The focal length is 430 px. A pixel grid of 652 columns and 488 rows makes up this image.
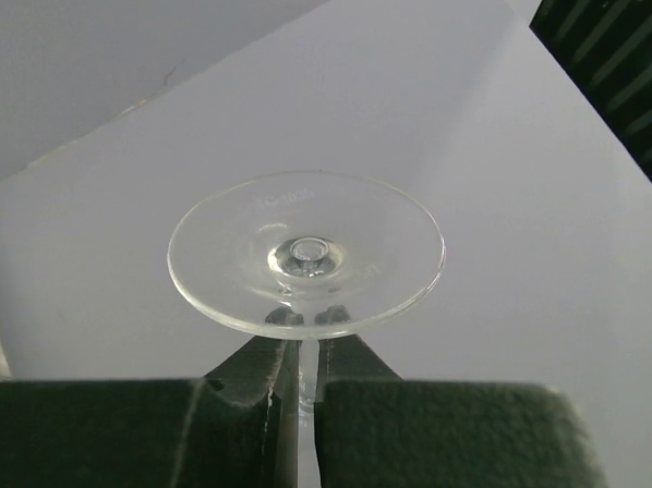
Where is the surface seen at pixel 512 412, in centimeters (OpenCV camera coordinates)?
(1.4, 1.3, 3.2)

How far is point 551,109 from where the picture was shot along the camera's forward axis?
0.61 m

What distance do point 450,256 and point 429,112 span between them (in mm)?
222

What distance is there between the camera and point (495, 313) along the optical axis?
0.57m

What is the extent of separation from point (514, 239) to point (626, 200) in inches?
6.27

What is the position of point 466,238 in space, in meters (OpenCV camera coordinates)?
(0.198, -0.008, 0.599)

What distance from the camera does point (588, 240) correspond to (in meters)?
0.57

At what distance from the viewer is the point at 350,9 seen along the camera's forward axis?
0.70m

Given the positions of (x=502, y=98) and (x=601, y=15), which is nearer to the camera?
(x=502, y=98)

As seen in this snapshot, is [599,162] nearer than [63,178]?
Yes

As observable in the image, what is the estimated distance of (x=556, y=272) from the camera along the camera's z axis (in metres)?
0.57

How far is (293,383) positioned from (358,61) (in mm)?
672

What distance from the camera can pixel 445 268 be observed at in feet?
1.95

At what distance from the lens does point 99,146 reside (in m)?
0.73

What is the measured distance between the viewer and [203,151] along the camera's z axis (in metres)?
0.70

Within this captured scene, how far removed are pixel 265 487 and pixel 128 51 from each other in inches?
27.67

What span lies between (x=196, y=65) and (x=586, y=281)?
67.6 cm

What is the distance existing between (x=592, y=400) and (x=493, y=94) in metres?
0.44

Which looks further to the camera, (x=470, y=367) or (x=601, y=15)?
(x=601, y=15)

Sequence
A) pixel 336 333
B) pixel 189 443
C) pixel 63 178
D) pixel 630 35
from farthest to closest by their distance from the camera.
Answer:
pixel 630 35 > pixel 63 178 > pixel 336 333 > pixel 189 443

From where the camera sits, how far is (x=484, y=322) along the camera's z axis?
57.4 centimetres

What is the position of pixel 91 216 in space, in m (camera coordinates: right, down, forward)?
(-0.387, -0.046, 0.706)

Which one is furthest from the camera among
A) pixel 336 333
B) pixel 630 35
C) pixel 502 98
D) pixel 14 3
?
pixel 630 35
